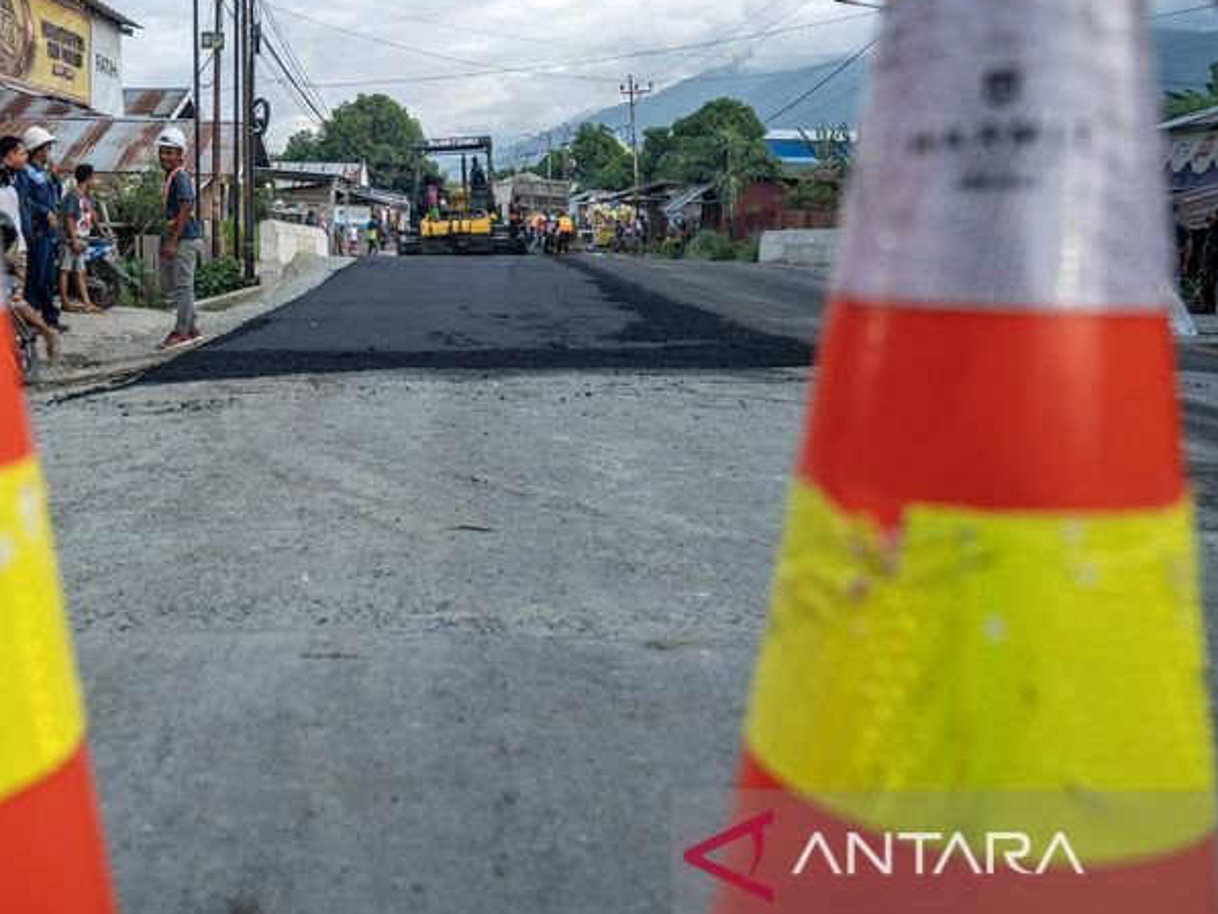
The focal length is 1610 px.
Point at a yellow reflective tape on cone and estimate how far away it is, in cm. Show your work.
Position in the image: (992, 672)
Edge pixels: (768, 635), (1204, 704)
Apparent size = √((1204 − 768)² + (704 − 635)²) = 441 px
Actual size ≈ 22.4 cm
Depth = focal length × actual size ÷ apparent size = 1610 × 22.4 ÷ 441 = 81.8 cm
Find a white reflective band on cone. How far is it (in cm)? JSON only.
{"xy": [1010, 149], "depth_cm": 82.1}
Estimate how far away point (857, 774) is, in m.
0.819
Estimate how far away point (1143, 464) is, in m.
0.819
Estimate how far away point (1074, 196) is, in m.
0.819
